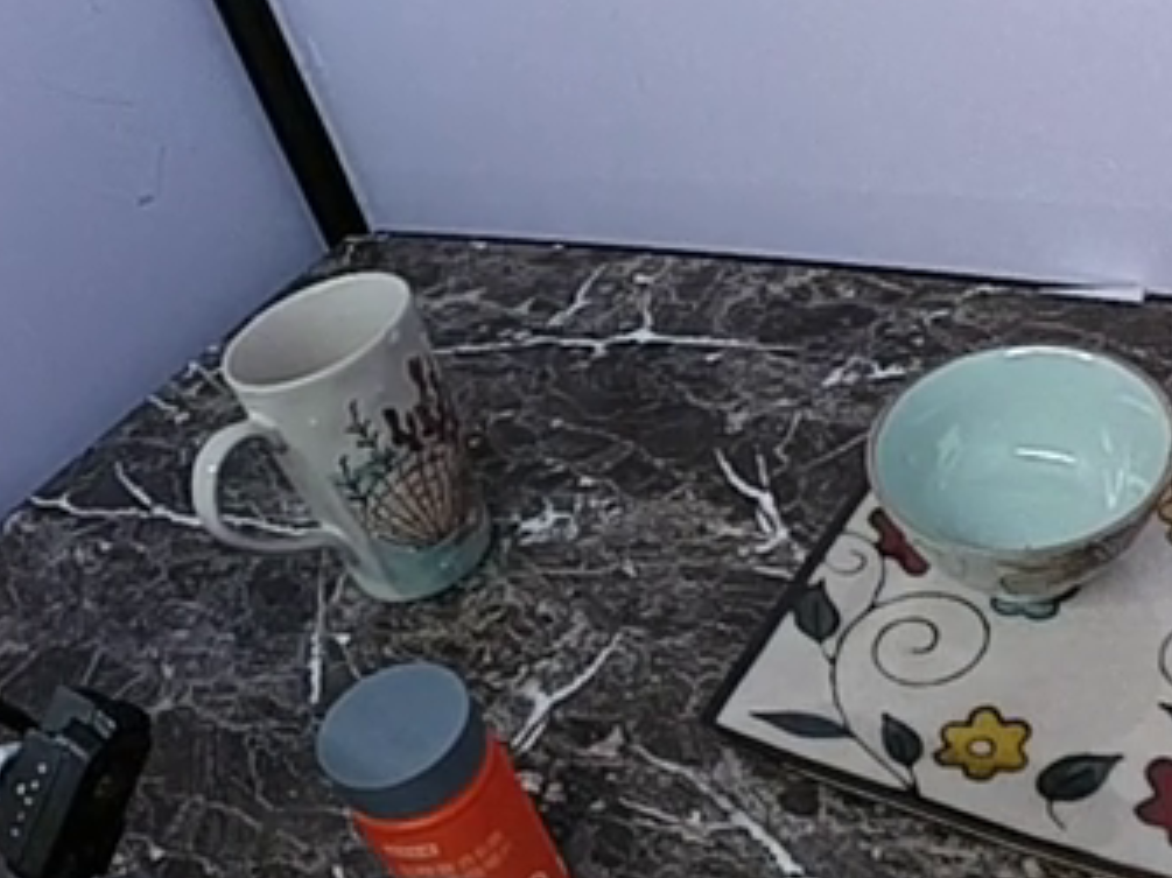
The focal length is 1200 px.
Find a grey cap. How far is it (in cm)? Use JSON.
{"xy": [400, 736], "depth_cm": 35.3}
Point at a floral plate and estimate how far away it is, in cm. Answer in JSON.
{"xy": [1107, 725], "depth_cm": 35.6}
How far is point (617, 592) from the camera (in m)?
0.527
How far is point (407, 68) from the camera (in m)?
0.881
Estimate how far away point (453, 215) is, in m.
0.951
